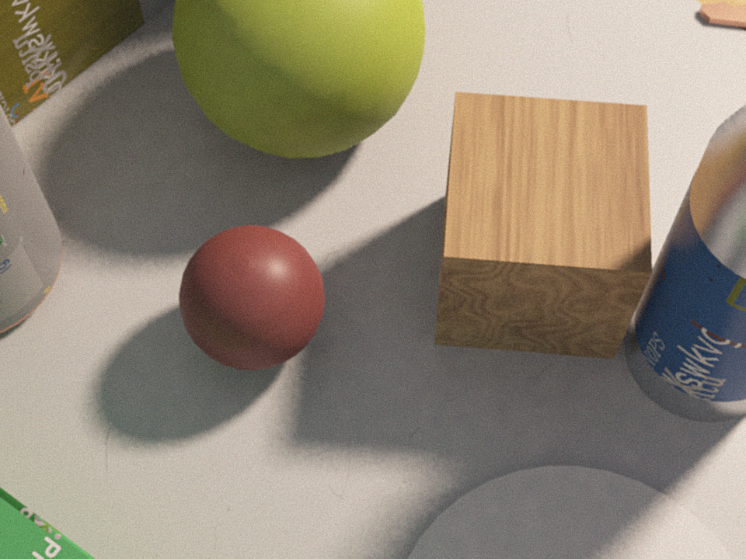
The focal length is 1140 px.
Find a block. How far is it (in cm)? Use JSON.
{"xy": [544, 225], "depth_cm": 28.7}
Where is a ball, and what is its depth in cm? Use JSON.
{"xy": [251, 297], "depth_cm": 29.3}
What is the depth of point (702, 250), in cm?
25.6
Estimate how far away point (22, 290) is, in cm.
31.8
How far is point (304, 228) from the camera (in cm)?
34.6
